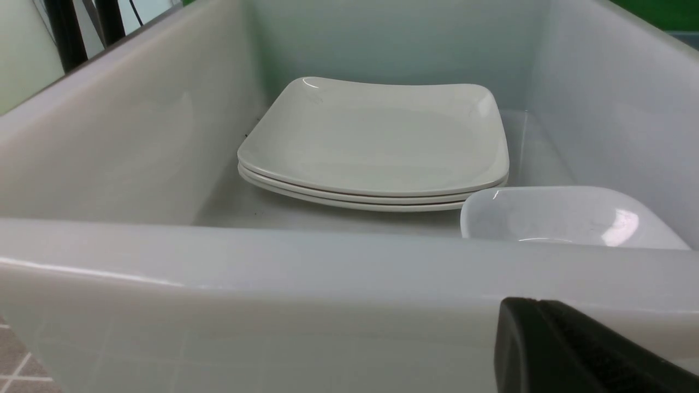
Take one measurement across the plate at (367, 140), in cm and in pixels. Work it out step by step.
Physical span ~ 24.2 cm
Edges: (251, 132), (506, 144)
Span in the image = sqrt((506 - 251)**2 + (144 - 132)**2) = 255 px
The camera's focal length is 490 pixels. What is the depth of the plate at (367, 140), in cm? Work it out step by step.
Distance from the camera = focal length * physical span / span in the image = 490 * 24.2 / 255 = 46.5 cm
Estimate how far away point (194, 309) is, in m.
0.14
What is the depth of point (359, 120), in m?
0.53
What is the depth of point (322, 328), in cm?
14.7
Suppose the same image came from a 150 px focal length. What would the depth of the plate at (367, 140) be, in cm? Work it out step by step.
Distance from the camera = focal length * physical span / span in the image = 150 * 24.2 / 255 = 14.2 cm
